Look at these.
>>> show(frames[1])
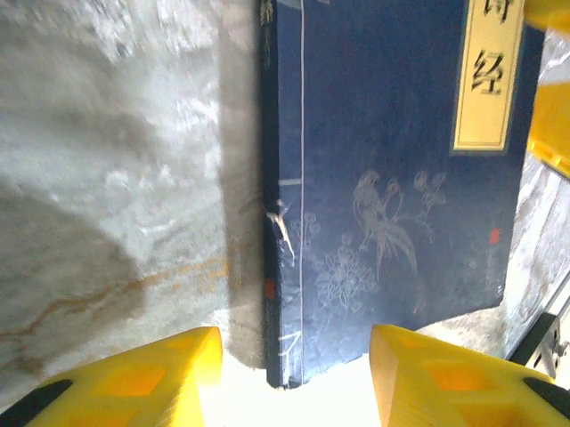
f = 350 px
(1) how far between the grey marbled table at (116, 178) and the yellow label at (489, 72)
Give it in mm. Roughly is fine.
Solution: The direct distance between the grey marbled table at (116, 178) and the yellow label at (489, 72) works out to 146 mm.
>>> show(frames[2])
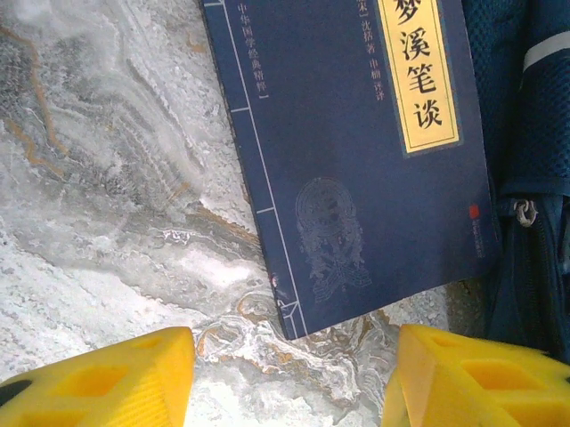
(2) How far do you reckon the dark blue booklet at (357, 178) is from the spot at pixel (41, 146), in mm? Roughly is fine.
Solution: The distance separating the dark blue booklet at (357, 178) and the spot at pixel (41, 146) is roughly 144 mm.
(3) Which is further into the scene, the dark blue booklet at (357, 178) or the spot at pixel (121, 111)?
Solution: Out of the dark blue booklet at (357, 178) and the spot at pixel (121, 111), the one further from the camera is the dark blue booklet at (357, 178).
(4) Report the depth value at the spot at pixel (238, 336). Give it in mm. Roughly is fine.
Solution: By my estimate, the spot at pixel (238, 336) is 176 mm from the camera.
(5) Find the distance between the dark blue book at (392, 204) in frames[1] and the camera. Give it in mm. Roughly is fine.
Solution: From where the picture was taken, the dark blue book at (392, 204) in frames[1] is about 131 mm away.
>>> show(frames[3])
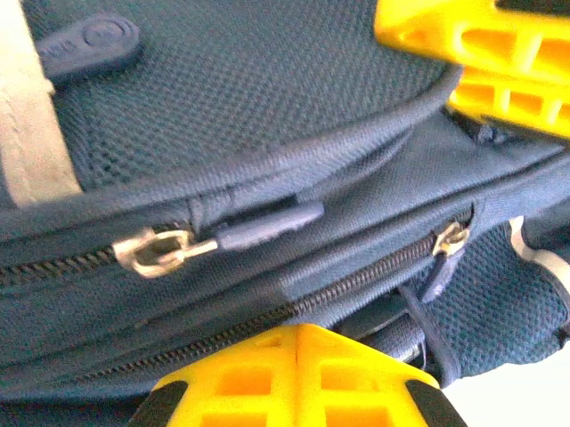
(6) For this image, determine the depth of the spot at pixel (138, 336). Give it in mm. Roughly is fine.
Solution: In this image, the depth of the spot at pixel (138, 336) is roughly 78 mm.
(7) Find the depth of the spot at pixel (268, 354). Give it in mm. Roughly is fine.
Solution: The camera sees the spot at pixel (268, 354) at a depth of 73 mm.
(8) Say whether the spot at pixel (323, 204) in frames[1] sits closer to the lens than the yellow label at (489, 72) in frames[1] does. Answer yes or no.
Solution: yes
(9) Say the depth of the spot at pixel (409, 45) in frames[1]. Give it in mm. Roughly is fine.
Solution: Along the camera's viewing axis, the spot at pixel (409, 45) in frames[1] is 121 mm out.
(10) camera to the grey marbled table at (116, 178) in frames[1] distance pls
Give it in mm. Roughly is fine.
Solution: The depth of the grey marbled table at (116, 178) in frames[1] is 85 mm.
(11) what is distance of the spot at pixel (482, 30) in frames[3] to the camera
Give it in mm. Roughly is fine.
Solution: From where the picture was taken, the spot at pixel (482, 30) in frames[3] is about 72 mm away.
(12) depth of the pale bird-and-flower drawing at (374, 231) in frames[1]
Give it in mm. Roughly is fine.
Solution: In camera coordinates, the pale bird-and-flower drawing at (374, 231) in frames[1] has a depth of 128 mm.
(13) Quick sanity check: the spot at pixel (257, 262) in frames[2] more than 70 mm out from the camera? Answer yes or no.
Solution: yes
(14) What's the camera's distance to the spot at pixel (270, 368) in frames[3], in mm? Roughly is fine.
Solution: The spot at pixel (270, 368) in frames[3] appears at a camera distance of 69 mm.
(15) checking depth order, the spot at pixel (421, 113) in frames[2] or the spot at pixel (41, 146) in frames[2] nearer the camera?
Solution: In the depth comparison of the spot at pixel (421, 113) in frames[2] and the spot at pixel (41, 146) in frames[2], the closer one is the spot at pixel (41, 146) in frames[2].
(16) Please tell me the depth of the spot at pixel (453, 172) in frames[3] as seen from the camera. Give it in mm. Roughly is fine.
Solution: Relative to the camera, the spot at pixel (453, 172) in frames[3] sits at a depth of 104 mm.
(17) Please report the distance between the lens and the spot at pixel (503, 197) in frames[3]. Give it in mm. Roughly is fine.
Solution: Seen from the camera, the spot at pixel (503, 197) in frames[3] lies at a depth of 119 mm.
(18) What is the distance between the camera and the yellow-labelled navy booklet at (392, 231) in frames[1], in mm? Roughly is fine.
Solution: The camera is separated from the yellow-labelled navy booklet at (392, 231) in frames[1] by 133 mm.
